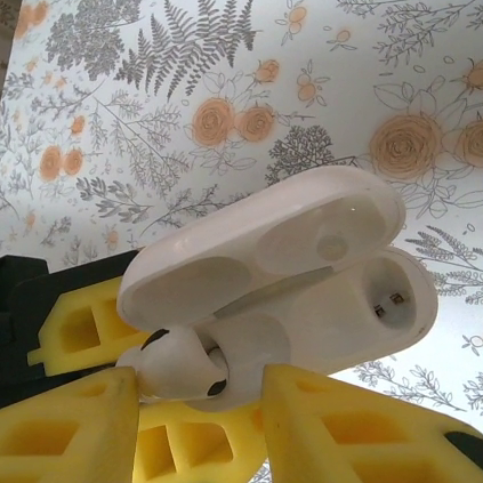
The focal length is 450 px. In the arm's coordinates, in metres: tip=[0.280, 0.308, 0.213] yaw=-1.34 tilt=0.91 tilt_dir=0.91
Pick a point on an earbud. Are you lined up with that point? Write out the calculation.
Earbud: at (178, 367)
Spot straight below the gripper: (210, 383)
Gap right in the picture ≈ -0.004 m
Gap up in the picture ≈ 0.003 m
Picture right, in the arm's axes = (cos(yaw), sin(yaw)) = (cos(-1.34), sin(-1.34)) = (0.229, -0.973)
Picture up, in the arm's axes = (-sin(yaw), cos(yaw)) = (0.973, 0.229)
Move = gap right × picture right + gap up × picture up = -0.004 × (0.229, -0.973) + 0.003 × (0.973, 0.229) = (0.002, 0.005) m
New position = tip + move = (0.280, 0.308) + (0.002, 0.005) = (0.282, 0.313) m
Distance to move = √(0.002² + 0.005²) = 0.005 m
Lined up (within 0.02 m)? 0.005 < 0.02, so yes
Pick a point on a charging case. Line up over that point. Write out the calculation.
Charging case: at (278, 244)
Spot straight below the gripper: (210, 383)
Gap right in the picture ≈ 0.018 m
Gap up in the picture ≈ 0.028 m
Picture right, in the arm's axes = (cos(yaw), sin(yaw)) = (cos(-1.34), sin(-1.34)) = (0.229, -0.973)
Picture up, in the arm's axes = (-sin(yaw), cos(yaw)) = (0.973, 0.229)
Move = gap right × picture right + gap up × picture up = 0.018 × (0.229, -0.973) + 0.028 × (0.973, 0.229) = (0.031, -0.011) m
New position = tip + move = (0.280, 0.308) + (0.031, -0.011) = (0.311, 0.297) m
Distance to move = √(0.031² + (-0.011)²) = 0.033 m
Lined up before moving (within 0.02 m)? 0.033 ≥ 0.02, so no
